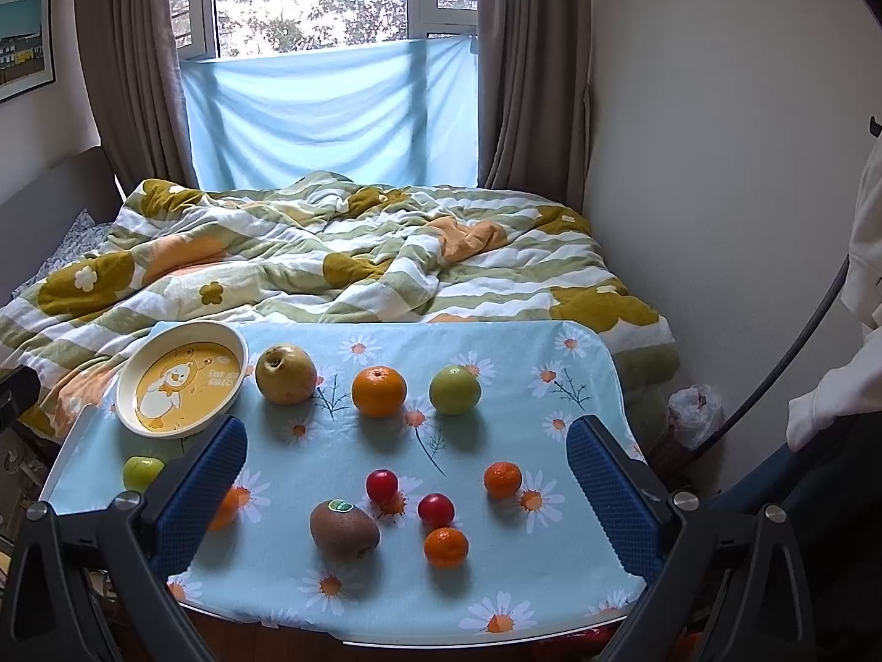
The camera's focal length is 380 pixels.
1. After rotating the image 180 degrees, would the green apple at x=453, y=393 be shown lower than the kiwi?
A) no
B) yes
B
2. Taking the top-left corner as the origin, which would have the maximum y pixel coordinate, the kiwi or the green apple?
A) the green apple
B) the kiwi
B
